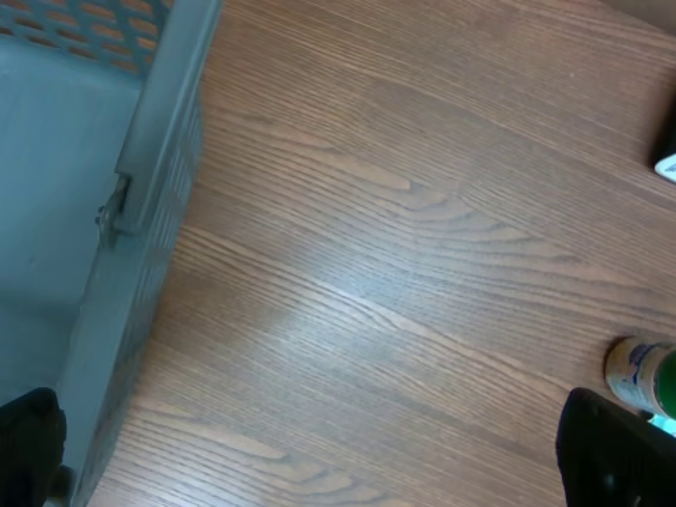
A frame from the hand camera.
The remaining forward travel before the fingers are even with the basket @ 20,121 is 34.6 cm.
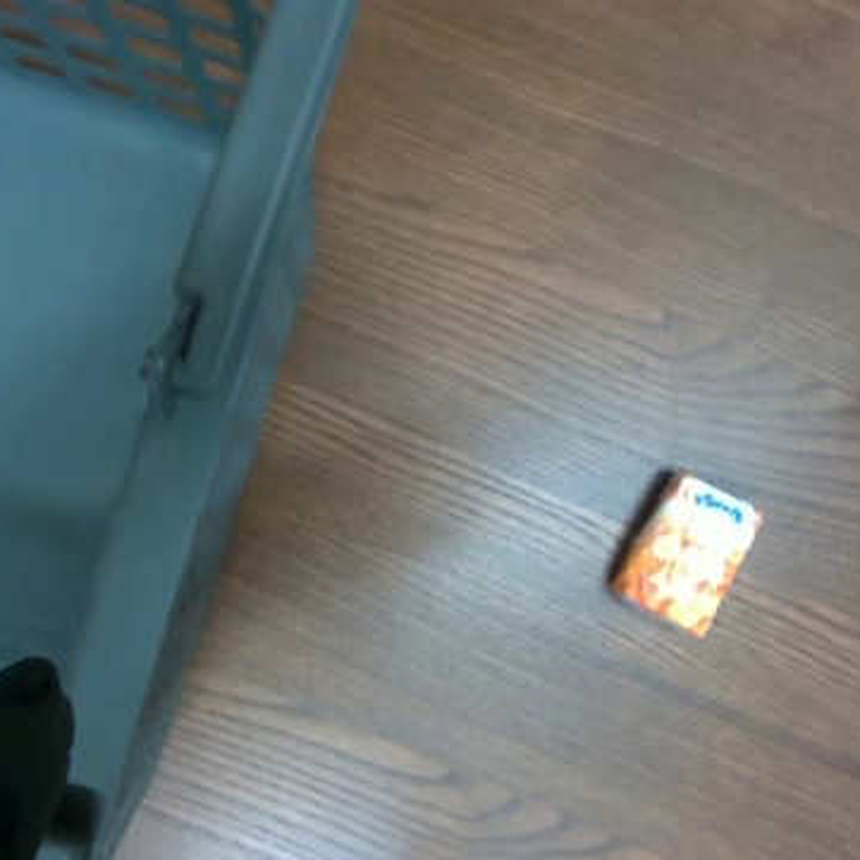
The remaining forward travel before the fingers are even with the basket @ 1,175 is 35.4 cm.
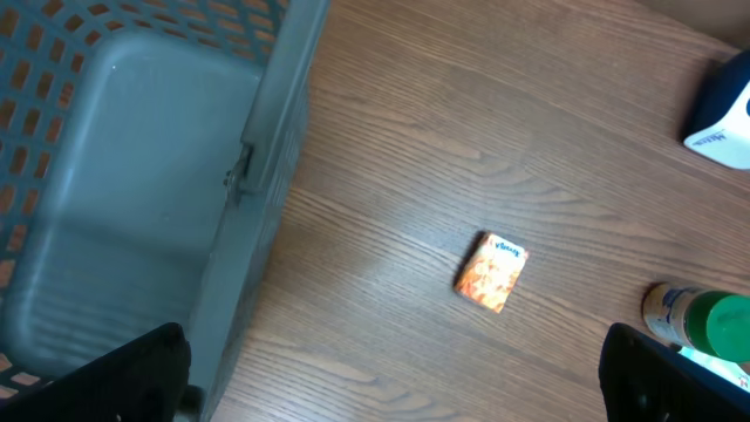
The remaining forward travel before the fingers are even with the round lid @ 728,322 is 21.2 cm.
